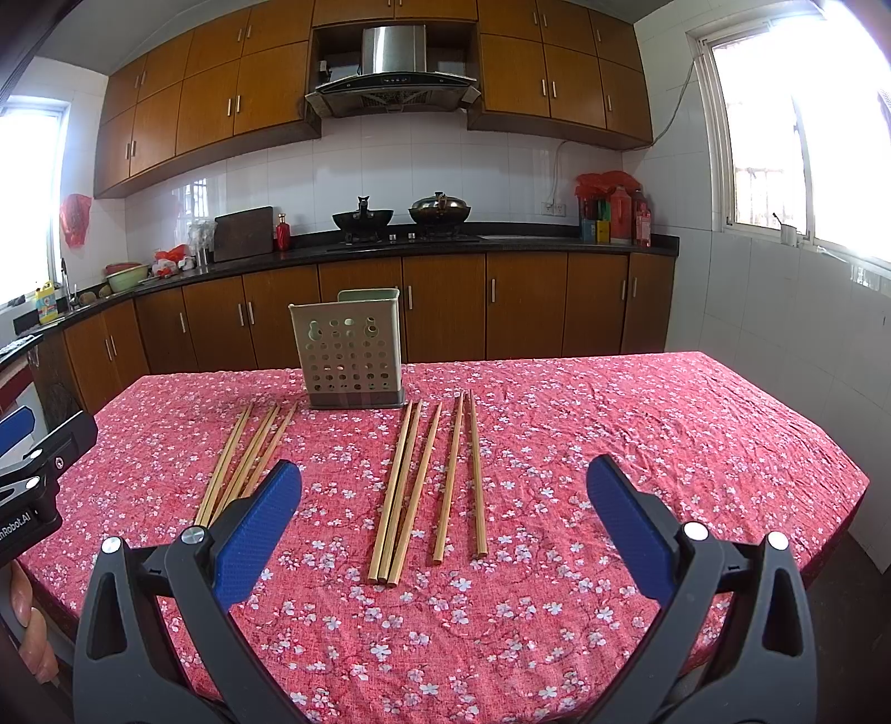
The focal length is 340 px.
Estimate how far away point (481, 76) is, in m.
1.340
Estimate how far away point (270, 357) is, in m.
1.542
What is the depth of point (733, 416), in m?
0.372
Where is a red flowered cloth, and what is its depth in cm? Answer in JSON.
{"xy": [521, 634], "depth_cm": 16.5}
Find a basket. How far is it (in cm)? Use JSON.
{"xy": [348, 340], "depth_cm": 40.5}
